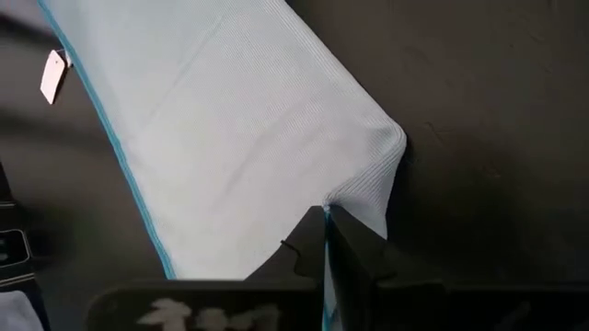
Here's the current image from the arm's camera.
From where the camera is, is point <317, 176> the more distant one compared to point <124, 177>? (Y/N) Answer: N.
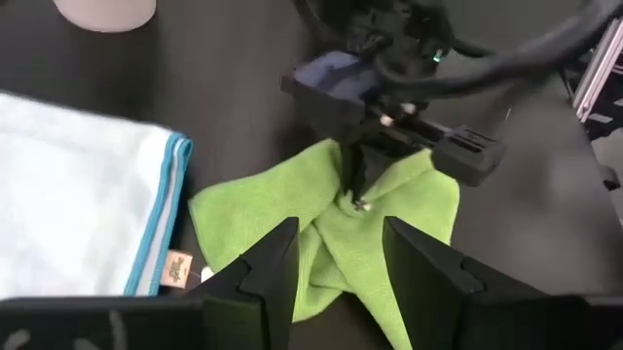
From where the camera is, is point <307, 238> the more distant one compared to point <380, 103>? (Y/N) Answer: Y.
